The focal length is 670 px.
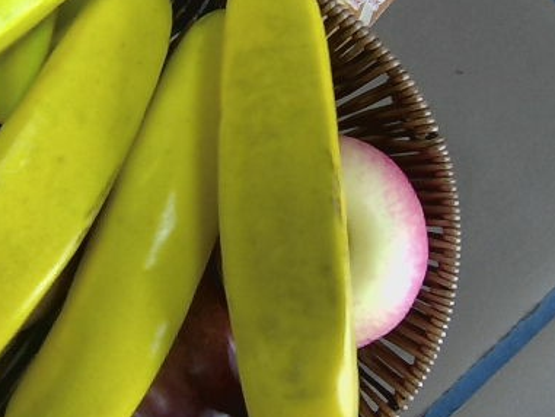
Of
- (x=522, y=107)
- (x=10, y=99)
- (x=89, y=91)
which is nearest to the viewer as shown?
(x=89, y=91)

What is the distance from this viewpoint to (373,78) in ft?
0.866

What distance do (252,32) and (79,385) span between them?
0.122 m

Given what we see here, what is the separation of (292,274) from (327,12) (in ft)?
0.363

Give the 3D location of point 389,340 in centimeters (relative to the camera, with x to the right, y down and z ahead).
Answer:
(4.6, 5.4, 28.4)

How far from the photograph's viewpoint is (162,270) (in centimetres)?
20.8

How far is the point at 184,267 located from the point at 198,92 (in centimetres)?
5.9

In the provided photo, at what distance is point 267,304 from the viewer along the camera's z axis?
198mm

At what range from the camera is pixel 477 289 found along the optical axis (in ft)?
1.038

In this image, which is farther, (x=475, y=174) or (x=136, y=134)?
(x=475, y=174)

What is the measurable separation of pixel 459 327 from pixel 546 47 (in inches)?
5.29

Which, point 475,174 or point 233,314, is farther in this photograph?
point 475,174

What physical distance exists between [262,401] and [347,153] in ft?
0.283

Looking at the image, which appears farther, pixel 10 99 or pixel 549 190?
pixel 549 190

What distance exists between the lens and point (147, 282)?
0.206 m

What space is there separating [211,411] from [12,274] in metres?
0.096

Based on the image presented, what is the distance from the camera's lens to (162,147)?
8.48 inches

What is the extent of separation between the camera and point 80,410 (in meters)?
0.210

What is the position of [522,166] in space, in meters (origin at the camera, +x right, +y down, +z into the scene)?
(0.112, -0.019, 0.311)

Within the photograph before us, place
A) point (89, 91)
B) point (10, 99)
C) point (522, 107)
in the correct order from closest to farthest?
point (89, 91) < point (10, 99) < point (522, 107)

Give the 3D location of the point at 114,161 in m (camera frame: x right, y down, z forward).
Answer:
(-0.051, -0.015, 0.209)

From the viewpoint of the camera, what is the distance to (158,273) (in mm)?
207

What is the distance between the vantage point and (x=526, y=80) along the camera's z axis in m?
0.306
